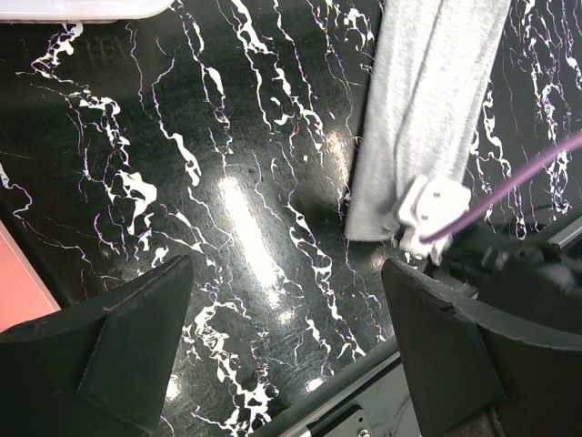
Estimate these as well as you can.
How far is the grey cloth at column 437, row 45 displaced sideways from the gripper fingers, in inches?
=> right by 7.3 inches
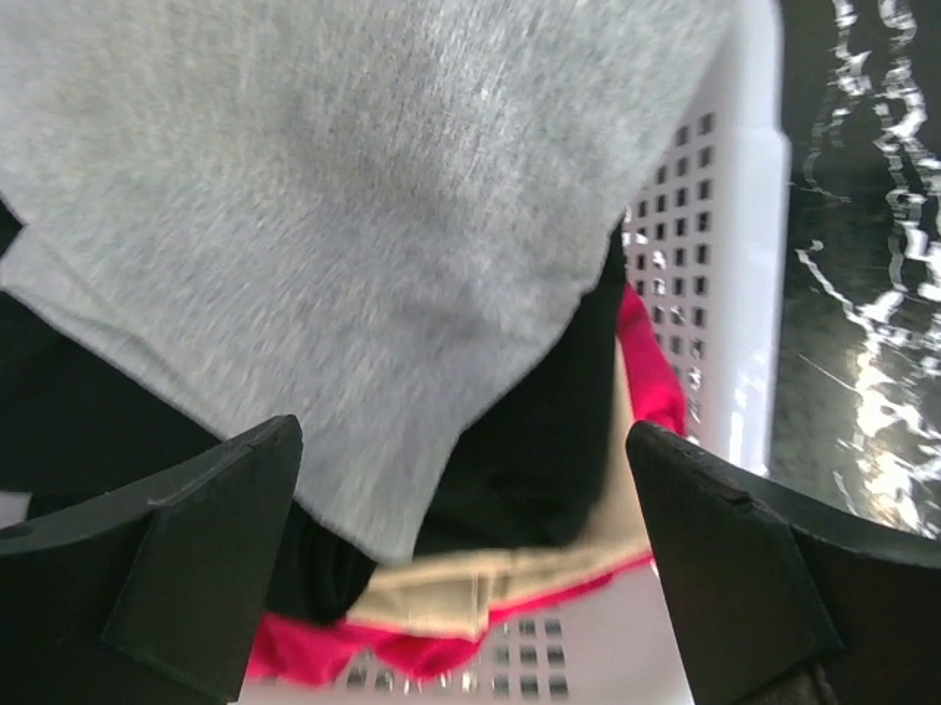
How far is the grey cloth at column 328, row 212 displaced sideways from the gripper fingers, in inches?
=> left by 1.7 inches
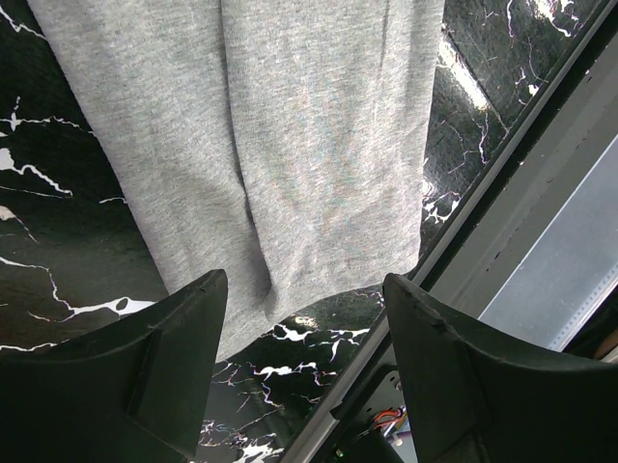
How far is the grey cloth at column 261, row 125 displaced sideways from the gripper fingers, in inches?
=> left by 0.8 inches
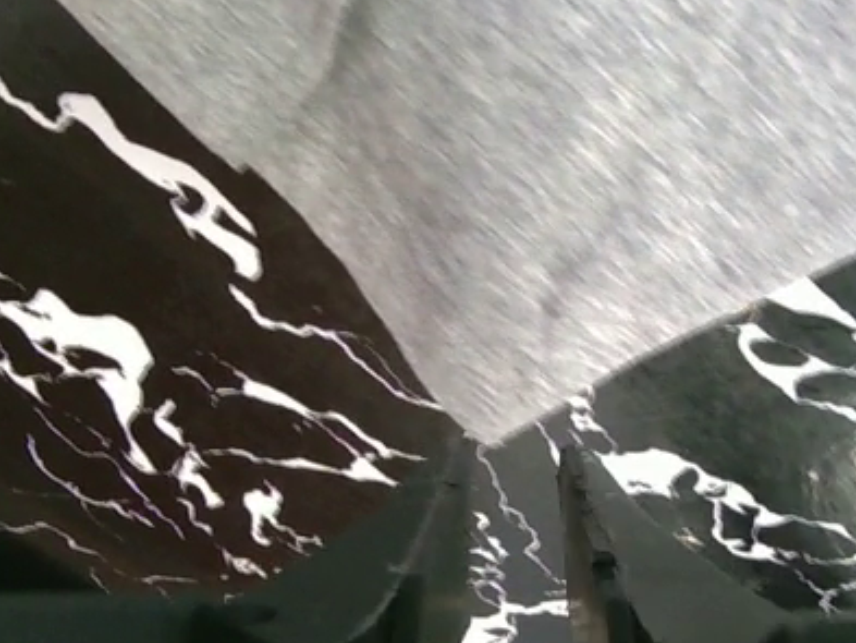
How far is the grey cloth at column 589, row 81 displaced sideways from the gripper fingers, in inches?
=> right by 0.5 inches
